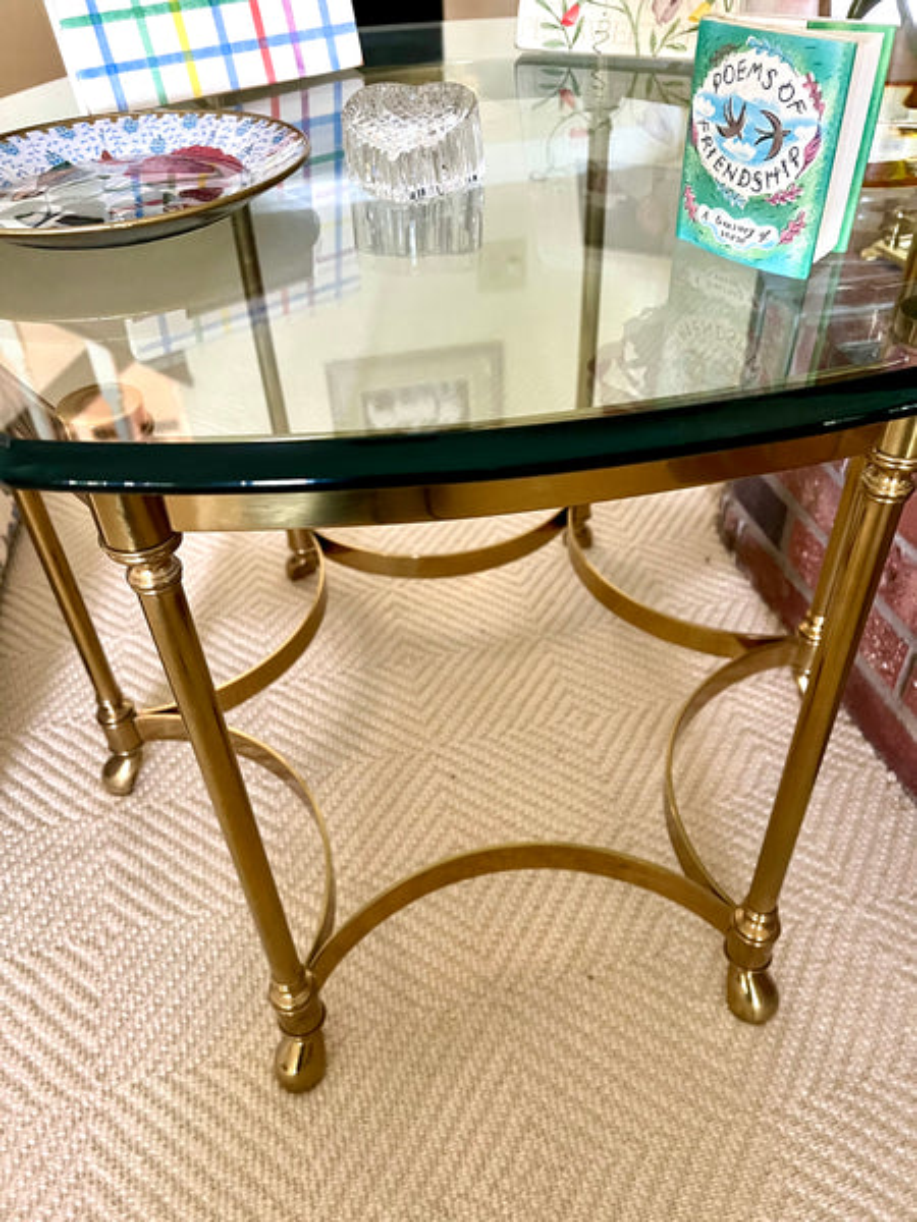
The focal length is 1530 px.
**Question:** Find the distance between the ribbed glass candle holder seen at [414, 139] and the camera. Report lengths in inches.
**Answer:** Roughly 42 in

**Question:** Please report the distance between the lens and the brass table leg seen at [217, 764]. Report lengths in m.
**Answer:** Roughly 1.01 m

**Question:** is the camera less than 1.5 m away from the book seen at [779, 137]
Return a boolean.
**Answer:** True

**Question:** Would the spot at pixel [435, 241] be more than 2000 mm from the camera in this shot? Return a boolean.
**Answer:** False

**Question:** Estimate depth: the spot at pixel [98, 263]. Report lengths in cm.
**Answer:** Roughly 101 cm

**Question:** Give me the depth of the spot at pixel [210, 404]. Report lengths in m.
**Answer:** Roughly 0.87 m

